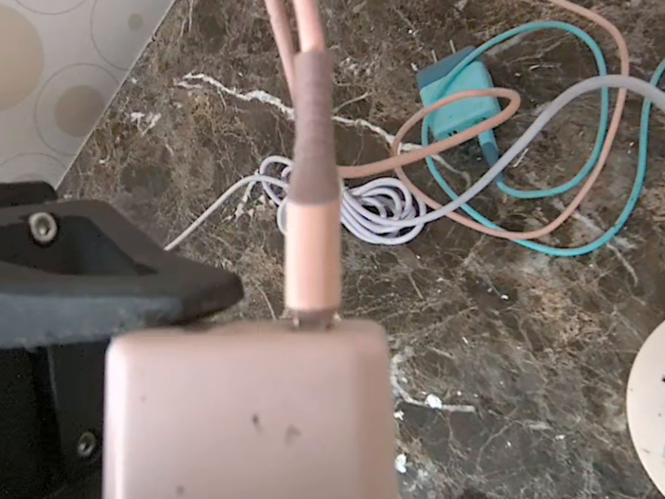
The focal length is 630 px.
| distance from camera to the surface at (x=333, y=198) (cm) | 9.1 |
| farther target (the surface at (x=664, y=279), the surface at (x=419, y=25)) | surface at (x=419, y=25) |
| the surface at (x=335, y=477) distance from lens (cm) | 8.1 |
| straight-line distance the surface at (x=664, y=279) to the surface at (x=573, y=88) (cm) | 11.5 |
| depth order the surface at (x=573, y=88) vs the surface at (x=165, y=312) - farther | surface at (x=573, y=88) |
